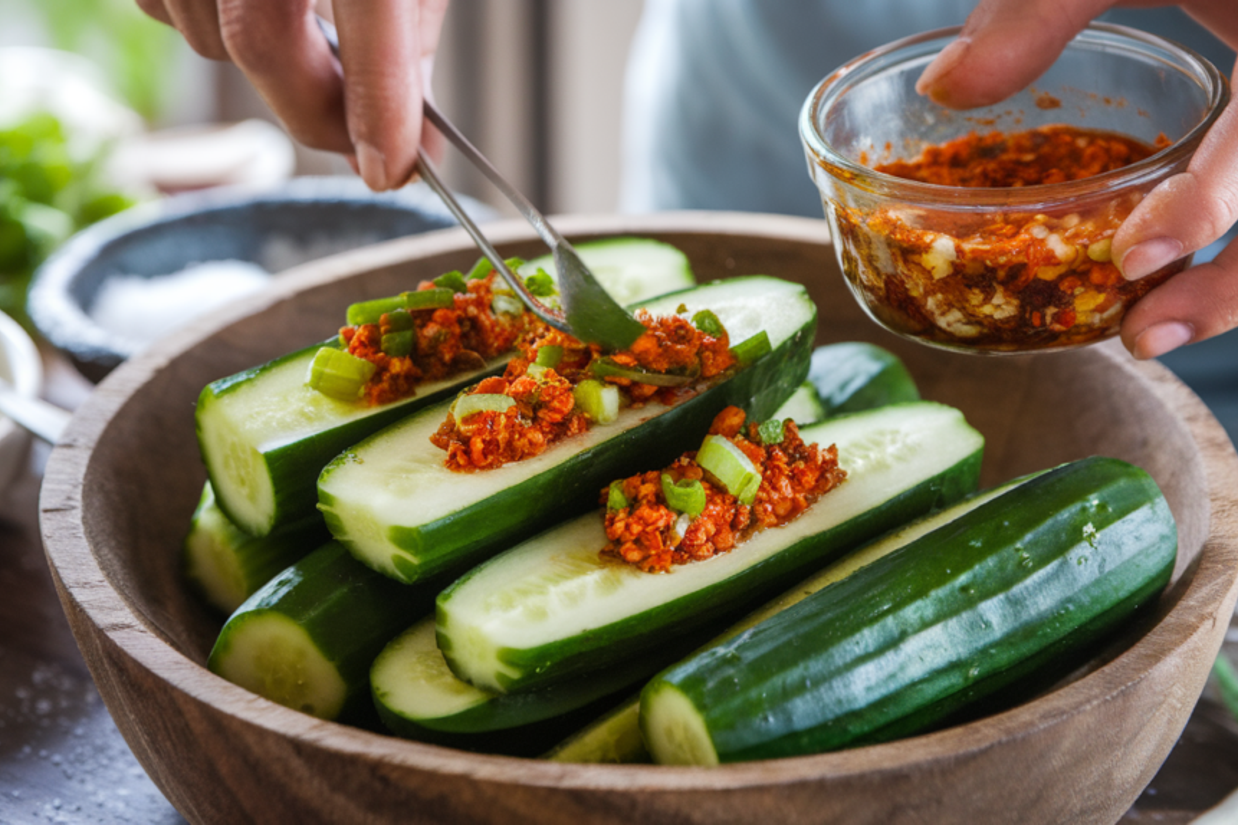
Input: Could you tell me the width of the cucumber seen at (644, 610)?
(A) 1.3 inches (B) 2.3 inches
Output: (A) 1.3 inches
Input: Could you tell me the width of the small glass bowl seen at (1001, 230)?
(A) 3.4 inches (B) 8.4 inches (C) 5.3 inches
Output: (A) 3.4 inches
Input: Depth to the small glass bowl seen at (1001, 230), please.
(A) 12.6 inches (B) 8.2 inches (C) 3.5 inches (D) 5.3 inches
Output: (A) 12.6 inches
